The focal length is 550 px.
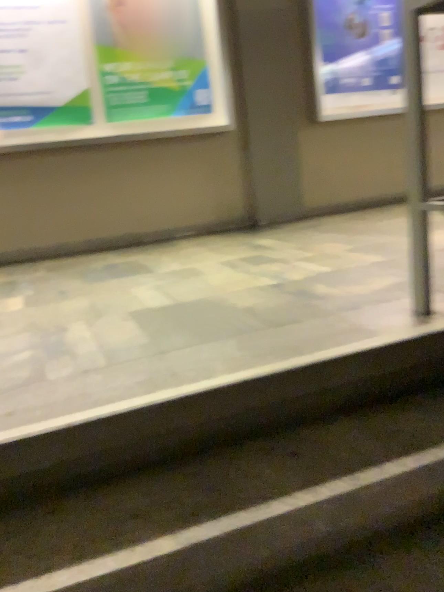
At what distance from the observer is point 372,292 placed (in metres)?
1.92

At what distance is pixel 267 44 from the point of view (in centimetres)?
431

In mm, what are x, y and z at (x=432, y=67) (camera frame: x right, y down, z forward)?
(1710, -1858, 4514)

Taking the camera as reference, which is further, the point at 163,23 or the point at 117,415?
the point at 163,23

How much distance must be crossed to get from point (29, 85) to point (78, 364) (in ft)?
9.77

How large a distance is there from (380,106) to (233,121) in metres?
1.35

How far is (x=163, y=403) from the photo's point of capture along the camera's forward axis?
1.21 meters

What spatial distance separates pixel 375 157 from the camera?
187 inches

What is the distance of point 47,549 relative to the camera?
1020 mm

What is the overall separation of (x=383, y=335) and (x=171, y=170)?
317cm

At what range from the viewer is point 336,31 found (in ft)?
14.8

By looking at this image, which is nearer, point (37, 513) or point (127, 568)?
point (127, 568)

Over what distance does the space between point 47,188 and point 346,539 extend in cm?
350

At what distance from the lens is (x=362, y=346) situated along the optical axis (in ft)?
4.50

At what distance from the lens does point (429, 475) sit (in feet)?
3.68

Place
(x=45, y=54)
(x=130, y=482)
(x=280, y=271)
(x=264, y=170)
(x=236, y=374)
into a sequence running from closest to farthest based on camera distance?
(x=130, y=482) < (x=236, y=374) < (x=280, y=271) < (x=45, y=54) < (x=264, y=170)

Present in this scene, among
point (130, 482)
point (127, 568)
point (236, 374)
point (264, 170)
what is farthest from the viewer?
point (264, 170)

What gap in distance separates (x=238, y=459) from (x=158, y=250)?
2545 millimetres

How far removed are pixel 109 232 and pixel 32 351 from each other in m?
2.59

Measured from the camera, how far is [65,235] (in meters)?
4.11

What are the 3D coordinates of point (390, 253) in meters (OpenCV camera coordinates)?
(0.79, -0.20, 2.59)

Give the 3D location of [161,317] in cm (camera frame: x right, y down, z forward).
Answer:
(-21, 8, 192)
